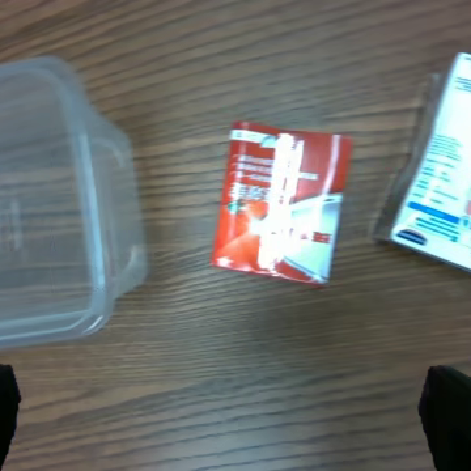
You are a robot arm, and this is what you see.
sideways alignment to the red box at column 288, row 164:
42 millimetres to the right.
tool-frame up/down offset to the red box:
6 millimetres up.
